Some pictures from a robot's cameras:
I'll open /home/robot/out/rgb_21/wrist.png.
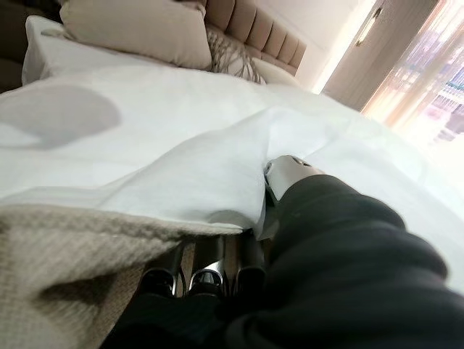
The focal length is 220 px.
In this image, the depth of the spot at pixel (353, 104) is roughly 230 centimetres.
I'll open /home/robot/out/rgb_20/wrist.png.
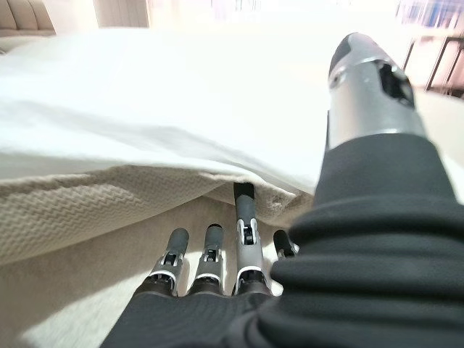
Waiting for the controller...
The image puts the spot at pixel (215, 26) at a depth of 224 centimetres.
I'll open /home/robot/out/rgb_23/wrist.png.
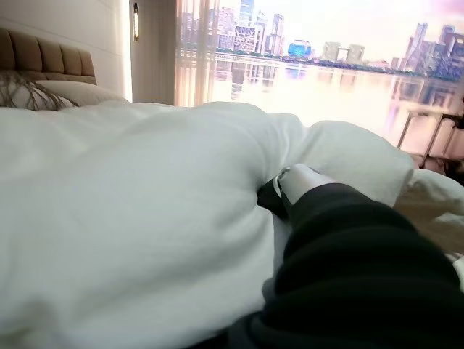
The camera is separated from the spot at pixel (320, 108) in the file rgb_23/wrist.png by 256 centimetres.
